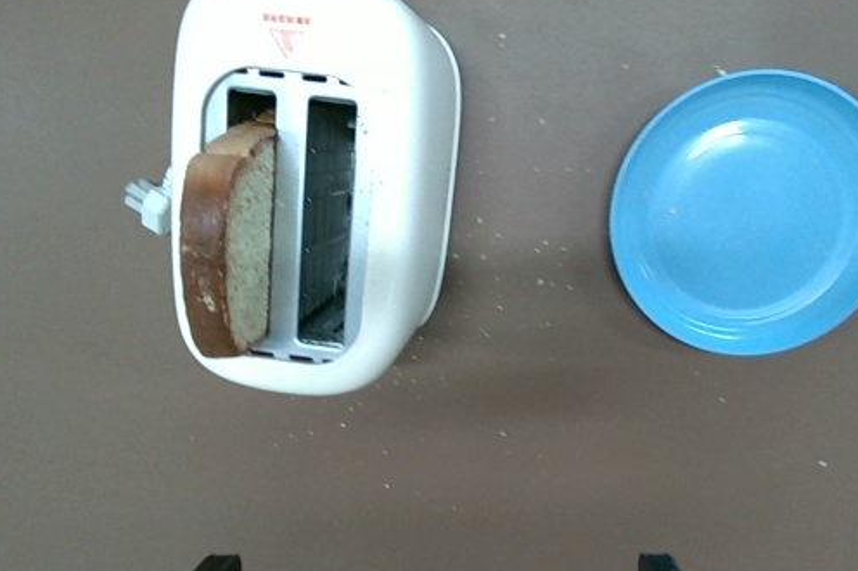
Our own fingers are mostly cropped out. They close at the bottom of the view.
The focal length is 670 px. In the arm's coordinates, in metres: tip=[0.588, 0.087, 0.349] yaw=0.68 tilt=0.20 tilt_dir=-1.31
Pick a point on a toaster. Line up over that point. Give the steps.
Toaster: pixel (313, 179)
Where the gripper would land: (510, 269)
Offset right in the picture ≈ -0.097 m
Offset up in the picture ≈ 0.080 m
Picture right, in the arm's axes = (cos(yaw), sin(yaw)) = (cos(0.68), sin(0.68)) = (0.778, 0.629)
Picture up, in the arm's axes = (-sin(yaw), cos(yaw)) = (-0.629, 0.778)
Move = offset right × picture right + offset up × picture up = -0.097 × (0.778, 0.629) + 0.080 × (-0.629, 0.778) = (-0.126, 0.001) m
New position = tip + move = (0.588, 0.087) + (-0.126, 0.001) = (0.462, 0.088) m
Distance to move = √((-0.126)² + 0.001²) = 0.126 m
Lined up to begin with (within 0.02 m)? 0.126 ≥ 0.02, so no
